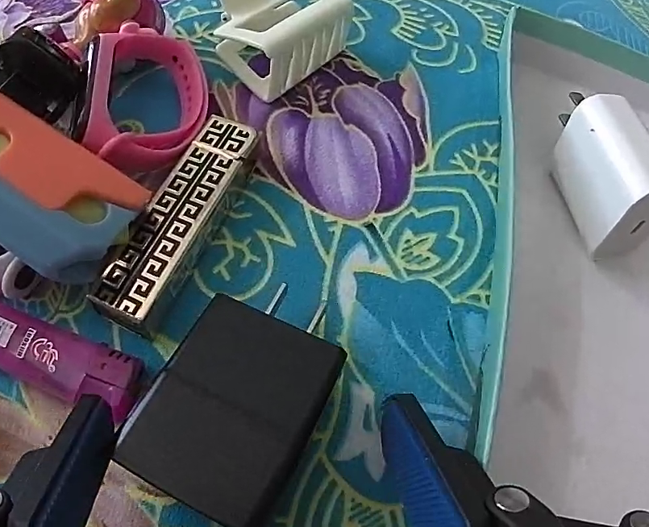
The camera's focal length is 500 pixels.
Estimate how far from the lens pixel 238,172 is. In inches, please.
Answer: 6.2 in
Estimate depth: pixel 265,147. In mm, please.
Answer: 181 mm
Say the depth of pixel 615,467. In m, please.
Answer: 0.129 m
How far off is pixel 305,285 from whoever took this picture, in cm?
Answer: 15.3 cm
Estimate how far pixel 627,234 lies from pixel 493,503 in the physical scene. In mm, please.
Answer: 116 mm
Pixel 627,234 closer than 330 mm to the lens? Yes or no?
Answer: Yes
